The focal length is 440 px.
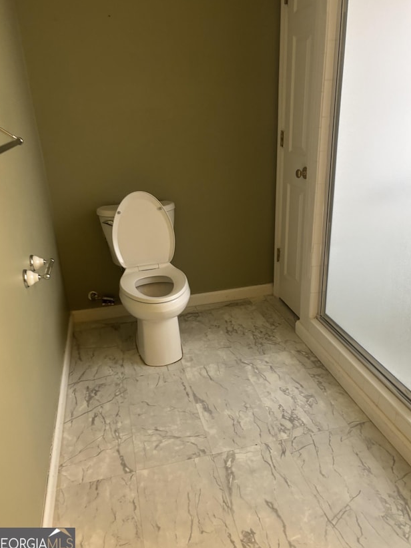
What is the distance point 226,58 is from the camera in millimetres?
2592

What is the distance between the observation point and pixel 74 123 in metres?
2.52

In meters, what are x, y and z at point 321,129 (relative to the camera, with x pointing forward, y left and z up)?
(2.16, -0.57, 0.72)

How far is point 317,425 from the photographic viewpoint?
1961mm

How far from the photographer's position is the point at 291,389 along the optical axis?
2.20 metres

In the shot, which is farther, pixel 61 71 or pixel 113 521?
pixel 61 71

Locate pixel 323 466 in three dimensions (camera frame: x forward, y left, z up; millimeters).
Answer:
(1751, -472, -773)

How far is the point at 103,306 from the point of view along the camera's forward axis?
9.65 feet

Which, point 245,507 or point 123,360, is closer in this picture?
point 245,507

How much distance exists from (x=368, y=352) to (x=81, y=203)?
1.84m

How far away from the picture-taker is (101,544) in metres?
1.50

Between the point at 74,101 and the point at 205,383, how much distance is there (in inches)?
68.6

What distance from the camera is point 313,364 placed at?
7.84 feet

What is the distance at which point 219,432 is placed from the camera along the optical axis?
195 centimetres

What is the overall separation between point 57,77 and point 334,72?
1.49 meters

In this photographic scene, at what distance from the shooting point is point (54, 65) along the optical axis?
7.85ft

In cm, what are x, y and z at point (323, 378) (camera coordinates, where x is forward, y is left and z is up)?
(228, -62, -54)

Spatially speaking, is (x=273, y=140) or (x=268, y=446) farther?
(x=273, y=140)

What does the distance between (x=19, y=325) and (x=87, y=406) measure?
0.83 metres

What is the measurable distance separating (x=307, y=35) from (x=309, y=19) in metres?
0.07

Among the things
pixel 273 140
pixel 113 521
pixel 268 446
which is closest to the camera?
pixel 113 521

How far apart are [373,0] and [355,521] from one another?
2.06 m

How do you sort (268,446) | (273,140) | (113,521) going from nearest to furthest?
1. (113,521)
2. (268,446)
3. (273,140)
